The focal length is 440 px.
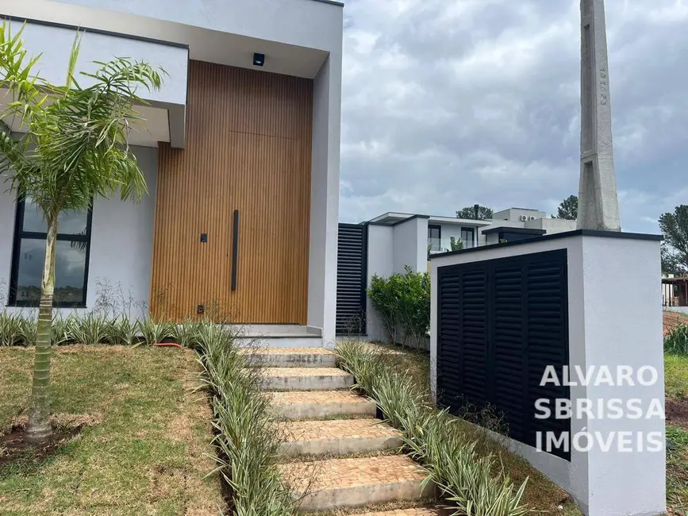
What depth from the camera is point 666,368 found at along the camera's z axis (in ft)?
24.2

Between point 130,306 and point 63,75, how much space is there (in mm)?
3406

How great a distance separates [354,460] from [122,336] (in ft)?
11.1

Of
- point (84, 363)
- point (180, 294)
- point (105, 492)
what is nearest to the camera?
point (105, 492)

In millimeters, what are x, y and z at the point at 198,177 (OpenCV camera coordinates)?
(-2333, -1294, 7090)

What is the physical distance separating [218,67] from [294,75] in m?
1.26

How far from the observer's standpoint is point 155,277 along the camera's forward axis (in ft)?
22.2

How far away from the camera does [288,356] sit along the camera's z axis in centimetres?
568

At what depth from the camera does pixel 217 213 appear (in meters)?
7.14

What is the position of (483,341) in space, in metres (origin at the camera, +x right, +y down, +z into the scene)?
(1.51, 0.90, 4.76)

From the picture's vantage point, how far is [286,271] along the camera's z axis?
24.1 ft

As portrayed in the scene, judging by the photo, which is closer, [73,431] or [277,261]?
[73,431]

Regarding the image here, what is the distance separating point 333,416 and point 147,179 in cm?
493

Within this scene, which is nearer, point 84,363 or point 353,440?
point 353,440

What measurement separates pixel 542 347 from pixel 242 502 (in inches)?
110

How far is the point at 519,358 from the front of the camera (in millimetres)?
4203

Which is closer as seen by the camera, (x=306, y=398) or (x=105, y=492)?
(x=105, y=492)

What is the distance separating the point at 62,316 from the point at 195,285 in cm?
182

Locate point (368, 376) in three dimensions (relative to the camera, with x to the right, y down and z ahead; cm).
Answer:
(28, 136, 507)

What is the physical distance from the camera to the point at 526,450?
13.2ft

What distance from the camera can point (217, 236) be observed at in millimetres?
7113

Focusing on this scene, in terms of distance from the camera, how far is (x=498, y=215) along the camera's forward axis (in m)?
38.8

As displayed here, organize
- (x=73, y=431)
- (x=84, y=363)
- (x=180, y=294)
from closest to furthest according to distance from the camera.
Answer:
1. (x=73, y=431)
2. (x=84, y=363)
3. (x=180, y=294)
